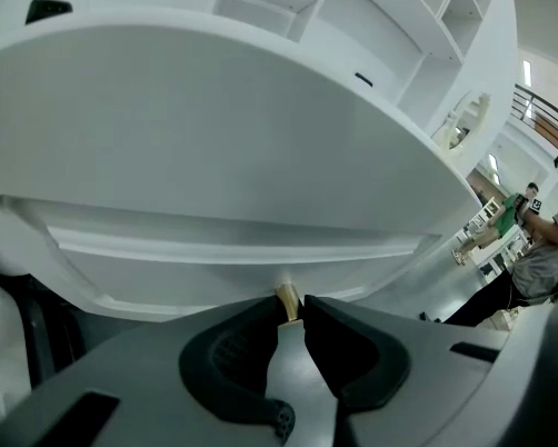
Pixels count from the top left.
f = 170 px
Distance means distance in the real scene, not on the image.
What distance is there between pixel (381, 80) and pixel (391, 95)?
about 11.7 centimetres
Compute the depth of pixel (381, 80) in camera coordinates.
about 60.9 centimetres
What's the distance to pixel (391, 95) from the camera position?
about 67.0 centimetres
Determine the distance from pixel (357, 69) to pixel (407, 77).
about 34.7 centimetres
